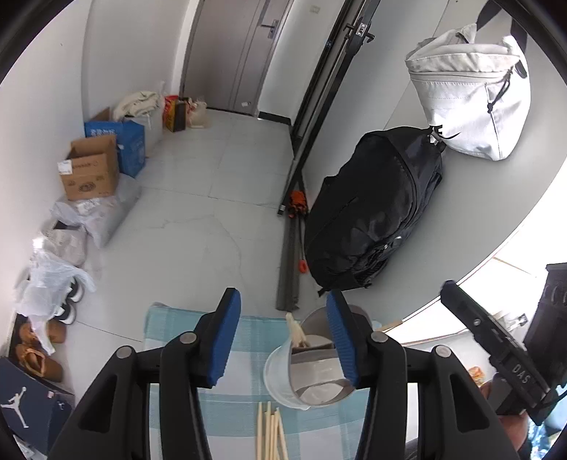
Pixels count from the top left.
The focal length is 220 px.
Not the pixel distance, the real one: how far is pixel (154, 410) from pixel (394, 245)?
0.547 m
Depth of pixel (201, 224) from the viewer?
0.999 m
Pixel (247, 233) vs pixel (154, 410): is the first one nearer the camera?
no
